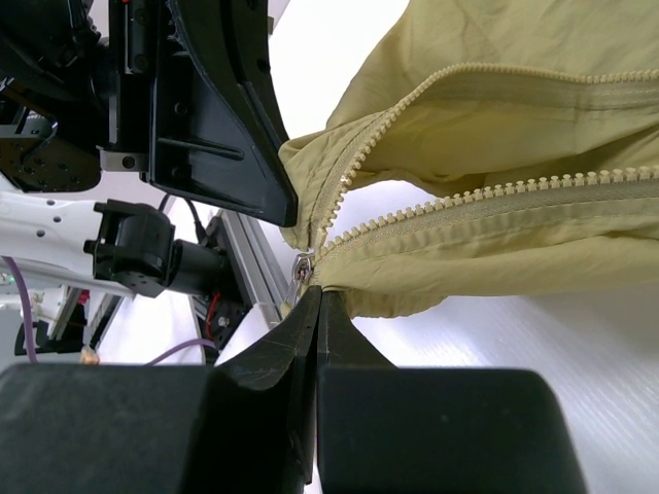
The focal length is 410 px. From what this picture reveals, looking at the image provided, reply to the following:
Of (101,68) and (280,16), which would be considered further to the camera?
(280,16)

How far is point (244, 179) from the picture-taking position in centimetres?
17.5

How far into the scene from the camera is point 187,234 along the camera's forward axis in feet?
2.168

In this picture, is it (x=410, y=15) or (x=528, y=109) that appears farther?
(x=410, y=15)

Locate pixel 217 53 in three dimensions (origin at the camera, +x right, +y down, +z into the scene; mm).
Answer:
(-53, -84, 176)

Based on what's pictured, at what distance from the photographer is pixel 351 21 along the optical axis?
469mm

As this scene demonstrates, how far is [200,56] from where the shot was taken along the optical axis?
169 millimetres

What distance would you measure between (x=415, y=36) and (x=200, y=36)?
124mm

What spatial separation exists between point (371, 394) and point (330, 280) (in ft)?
0.354

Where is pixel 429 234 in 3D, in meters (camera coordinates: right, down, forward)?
(0.031, -0.003, 0.137)

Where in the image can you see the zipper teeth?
(451, 201)

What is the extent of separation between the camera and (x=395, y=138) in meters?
0.198

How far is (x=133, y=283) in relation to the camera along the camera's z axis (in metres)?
0.426

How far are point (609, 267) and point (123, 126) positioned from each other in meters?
0.218

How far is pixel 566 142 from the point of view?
0.199 metres

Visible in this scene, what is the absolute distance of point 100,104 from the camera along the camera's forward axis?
198 mm

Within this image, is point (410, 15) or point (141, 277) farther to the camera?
point (141, 277)

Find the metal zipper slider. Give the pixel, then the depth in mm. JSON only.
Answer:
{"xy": [302, 269], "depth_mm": 149}

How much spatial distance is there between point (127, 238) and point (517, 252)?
38.2 centimetres
